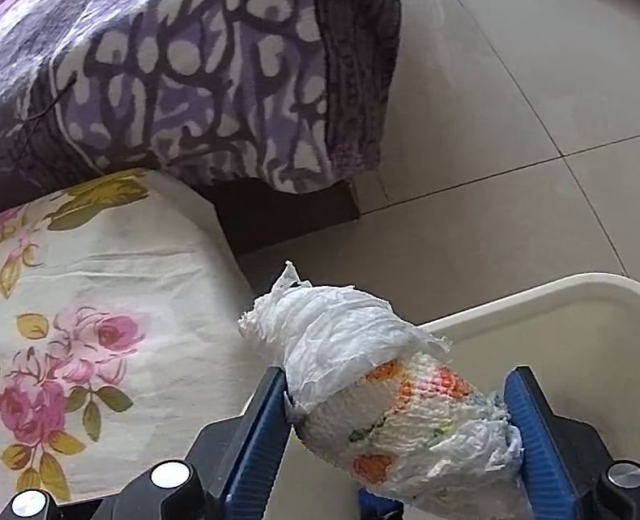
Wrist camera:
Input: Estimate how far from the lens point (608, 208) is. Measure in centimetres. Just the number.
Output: 52.7
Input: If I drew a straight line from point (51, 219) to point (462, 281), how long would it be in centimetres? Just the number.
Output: 44.2
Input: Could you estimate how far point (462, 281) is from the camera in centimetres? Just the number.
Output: 54.7
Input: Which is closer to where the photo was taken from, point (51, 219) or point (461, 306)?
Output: point (51, 219)
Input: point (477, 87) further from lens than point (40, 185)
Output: yes
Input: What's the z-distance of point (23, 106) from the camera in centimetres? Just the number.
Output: 46.0
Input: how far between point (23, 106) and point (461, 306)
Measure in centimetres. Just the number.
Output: 53.4
